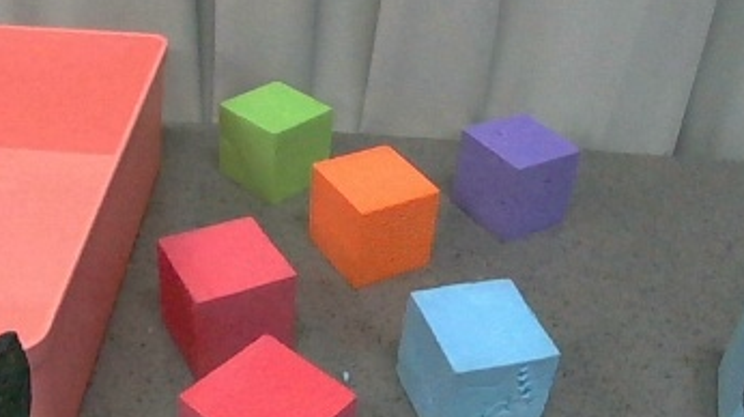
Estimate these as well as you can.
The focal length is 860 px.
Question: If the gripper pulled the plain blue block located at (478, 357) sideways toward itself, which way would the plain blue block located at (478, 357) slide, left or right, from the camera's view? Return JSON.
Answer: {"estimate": "left"}

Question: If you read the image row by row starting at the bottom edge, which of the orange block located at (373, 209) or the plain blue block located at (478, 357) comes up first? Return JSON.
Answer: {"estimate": "the plain blue block"}

